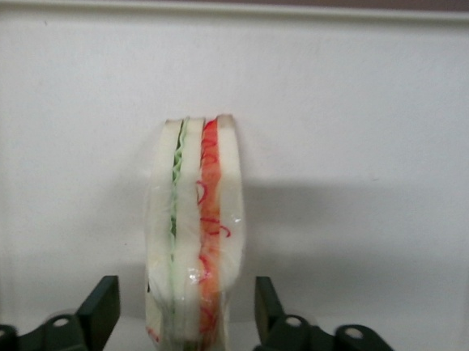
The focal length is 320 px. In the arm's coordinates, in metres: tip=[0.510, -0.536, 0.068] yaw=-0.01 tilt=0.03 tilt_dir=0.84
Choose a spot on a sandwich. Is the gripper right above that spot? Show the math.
Sandwich: pixel (193, 247)
Going straight down, the gripper lands at: (188, 287)
Gap right in the image ≈ 0.003 m
Gap up in the image ≈ 0.025 m
Image right, in the arm's axes = (cos(yaw), sin(yaw)) = (cos(-0.01), sin(-0.01)) = (1.000, -0.010)
Image up, in the arm's axes = (-sin(yaw), cos(yaw)) = (0.010, 1.000)
Move = gap right · image right + gap up · image up = 0.003 · (1.000, -0.010) + 0.025 · (0.010, 1.000) = (0.003, 0.025) m
Goal = tip + move = (0.510, -0.536) + (0.003, 0.025) = (0.513, -0.511) m
Length of the move = √(0.003² + 0.025²) = 0.025 m
Lined up (within 0.02 m)? 0.025 ≥ 0.02, so no
